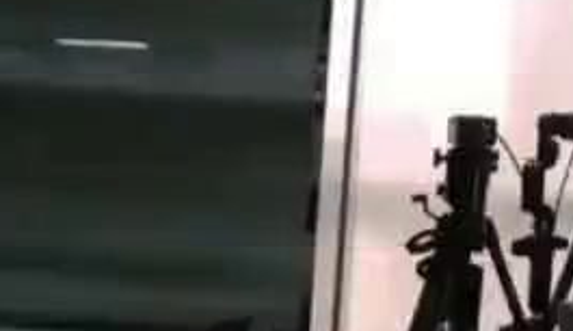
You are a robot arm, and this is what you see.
If I'm looking through this camera, how far away is the spot at pixel (x=215, y=269)? (Unit: metres) Answer in JSON.
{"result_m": 1.41}

Please report how much more distance separates the camera from the spot at pixel (x=87, y=206) than from the spot at pixel (x=321, y=293). (Unit: metres) Answer in JSON.
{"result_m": 0.49}

Does the spot at pixel (x=431, y=256) appear closer to the camera than the spot at pixel (x=210, y=139) in this picture? Answer in JSON.
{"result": true}

Which is further off, the spot at pixel (x=262, y=59) or the spot at pixel (x=152, y=316)? Answer in JSON.
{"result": "spot at pixel (x=262, y=59)"}

Find the distance between the spot at pixel (x=152, y=316) and the spot at pixel (x=215, y=269). (Unit: metres) Answer in JSON.
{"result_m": 0.27}

If I drew a straight line from the spot at pixel (x=262, y=59) to the spot at pixel (x=210, y=139), how long would it be? (Unit: metres) Answer in JSON.
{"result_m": 0.20}

